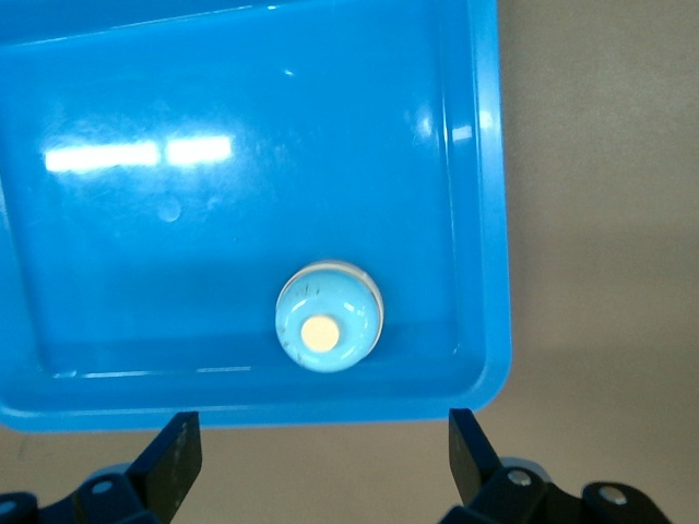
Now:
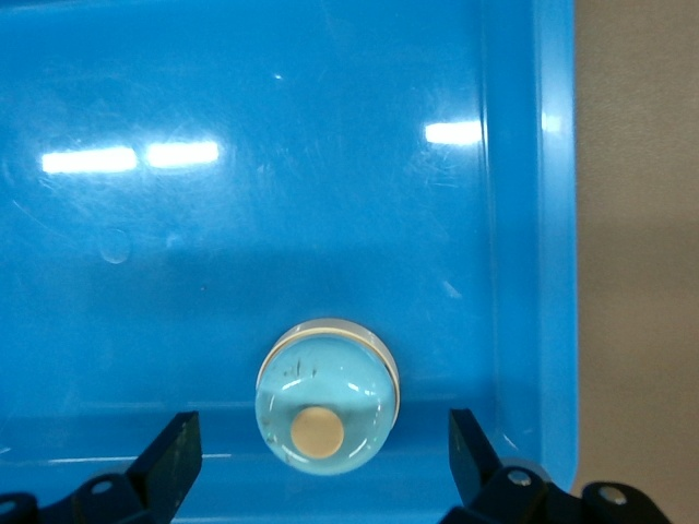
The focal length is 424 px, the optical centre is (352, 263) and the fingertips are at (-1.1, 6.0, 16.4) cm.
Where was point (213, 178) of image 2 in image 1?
[241, 155]
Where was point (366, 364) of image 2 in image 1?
[357, 288]
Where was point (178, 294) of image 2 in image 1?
[217, 243]
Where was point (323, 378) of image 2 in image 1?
[325, 297]
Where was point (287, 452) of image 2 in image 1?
[298, 350]
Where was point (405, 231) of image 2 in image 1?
[387, 194]
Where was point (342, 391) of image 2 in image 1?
[338, 305]
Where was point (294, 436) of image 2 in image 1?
[303, 336]
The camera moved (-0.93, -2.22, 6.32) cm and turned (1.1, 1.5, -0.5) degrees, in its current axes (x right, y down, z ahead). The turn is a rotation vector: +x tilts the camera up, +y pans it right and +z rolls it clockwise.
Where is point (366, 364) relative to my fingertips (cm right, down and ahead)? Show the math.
Match in image 1: (357, 288)
Lens distortion: small
Corrected for the turn = (357, 288) rotated by (-1.1, -1.5, 0.5) degrees = (346, 296)
Disparity in y = 296 - 364 = -68 px
Pixels from centre = 296 - 263 = 33 px
Depth = (focal length * move down - pixels from centre * move ahead) / disparity = (424 * (-2.22) - 33 * 6.32) / (-68) = (-941.28 - 208.56) / (-68) = -1149.84 / (-68) = 16.9 cm
Right of the camera = (x - centre x) * depth / focal length = (366 - 352) * 16.9 / 424 = 0.6 cm
Down from the camera = (y - centre y) * depth / focal length = (364 - 263) * 16.9 / 424 = 4.0 cm
Offset = (right, down, depth) - fingertips = (0.6, 4.0, 16.9) - (-1.1, 6.0, 16.4) = (1.7, -2.0, 0.5) cm
Would closing now pinch that exact spot? no
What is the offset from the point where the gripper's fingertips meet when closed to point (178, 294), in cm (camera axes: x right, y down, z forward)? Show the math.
Match in image 1: (217, 243)
Lens distortion: small
Corrected for the turn = (217, 243) rotated by (-1.1, -1.5, 0.5) degrees = (205, 250)
Disparity in y = 250 - 294 = -44 px
Pixels from centre = 250 - 263 = -13 px
Depth = (focal length * move down - pixels from centre * move ahead) / disparity = (424 * (-2.22) - (-13) * 6.32) / (-44) = (-941.28 - (-82.16)) / (-44) = -859.12 / (-44) = 19.5 cm
Right of the camera = (x - centre x) * depth / focal length = (178 - 352) * 19.5 / 424 = -8.0 cm
Down from the camera = (y - centre y) * depth / focal length = (294 - 263) * 19.5 / 424 = 1.4 cm
Offset = (right, down, depth) - fingertips = (-8.0, 1.4, 19.5) - (-1.1, 6.0, 16.4) = (-6.9, -4.6, 3.1) cm
Would closing now pinch that exact spot? no
